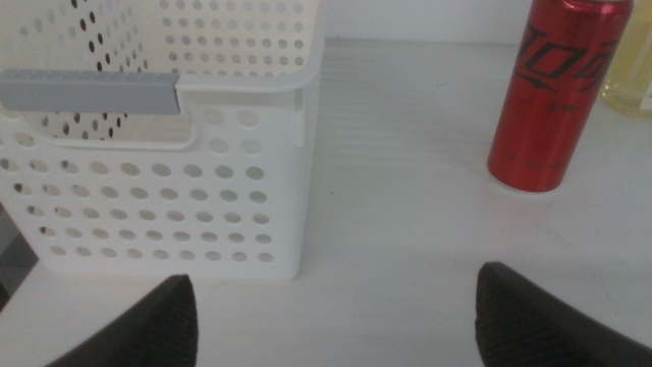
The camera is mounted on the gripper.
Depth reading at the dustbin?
Around 21 cm.
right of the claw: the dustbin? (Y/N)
N
